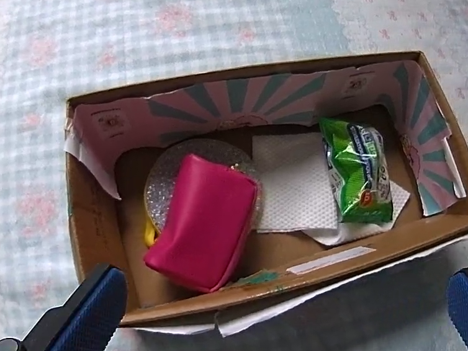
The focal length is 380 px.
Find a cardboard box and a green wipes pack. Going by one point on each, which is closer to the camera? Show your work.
Cardboard box: pixel (444, 234), depth ~ 27.4 cm
Green wipes pack: pixel (357, 172), depth ~ 33.7 cm
Depths: 27.4 < 33.7
Answer: cardboard box
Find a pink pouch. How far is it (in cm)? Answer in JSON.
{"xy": [205, 224], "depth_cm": 28.3}
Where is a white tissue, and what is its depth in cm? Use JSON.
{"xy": [295, 190], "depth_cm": 36.3}
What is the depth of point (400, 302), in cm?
34.3
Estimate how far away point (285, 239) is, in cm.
35.2
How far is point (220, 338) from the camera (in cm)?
30.8
